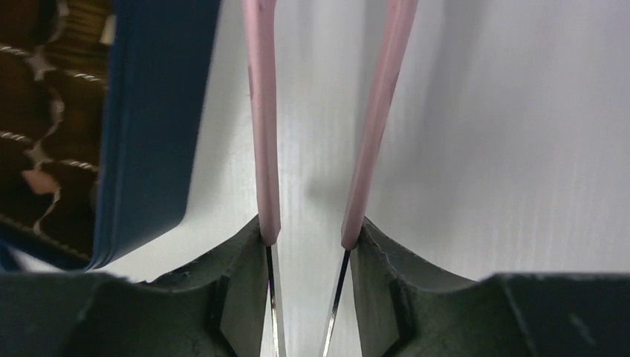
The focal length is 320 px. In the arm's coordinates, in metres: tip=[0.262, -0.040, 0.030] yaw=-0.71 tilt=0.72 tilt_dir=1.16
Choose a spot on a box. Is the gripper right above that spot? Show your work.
Box: pixel (160, 48)
Going straight down, the gripper lands at: (321, 202)
Error right in the image: about -0.060 m
Error up in the image: about 0.073 m
Image right, in the arm's axes = (cos(yaw), sin(yaw)) = (cos(-0.71), sin(-0.71)) = (0.758, -0.652)
Image up, in the arm's axes = (-sin(yaw), cos(yaw)) = (0.652, 0.758)
Move = error right * image right + error up * image up = -0.060 * (0.758, -0.652) + 0.073 * (0.652, 0.758) = (0.002, 0.094) m
New position = tip + move = (0.262, -0.040) + (0.002, 0.094) = (0.264, 0.054) m
Distance to move = sqrt(0.002^2 + 0.094^2) = 0.094 m
Lined up (within 0.02 m)? 0.094 >= 0.02, so no
